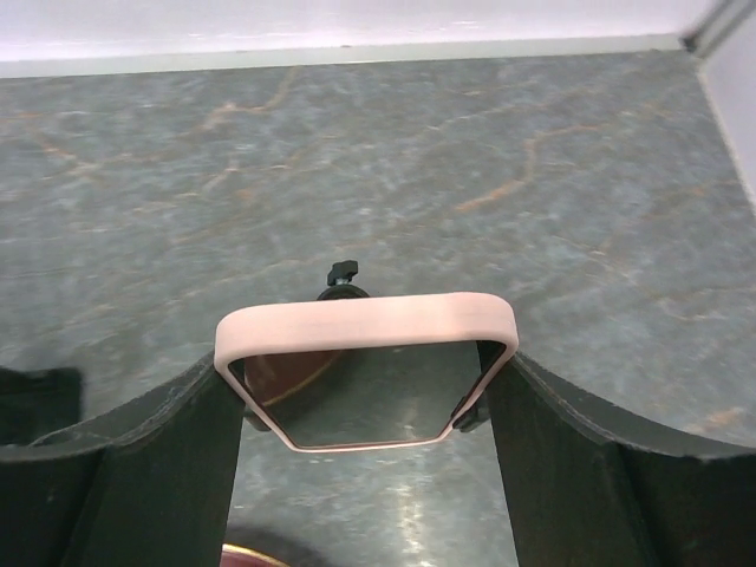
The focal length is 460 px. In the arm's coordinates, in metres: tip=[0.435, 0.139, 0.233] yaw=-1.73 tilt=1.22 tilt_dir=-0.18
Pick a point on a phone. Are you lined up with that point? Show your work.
Phone: at (364, 323)
Spot straight below the gripper: (370, 348)
Error right in the picture ~ -0.004 m
Error up in the picture ~ -0.003 m
Picture right, in the arm's axes = (cos(yaw), sin(yaw)) = (cos(-1.73), sin(-1.73)) = (-0.159, -0.987)
Picture up, in the arm's axes = (-sin(yaw), cos(yaw)) = (0.987, -0.159)
Move = error right * picture right + error up * picture up = -0.004 * (-0.159, -0.987) + (-0.003) * (0.987, -0.159) = (-0.002, 0.004) m
New position = tip + move = (0.435, 0.139) + (-0.002, 0.004) = (0.433, 0.143) m
Distance to move = sqrt((-0.002)**2 + 0.004**2) = 0.004 m
Lined up (within 0.02 m)? 0.004 < 0.02, so yes
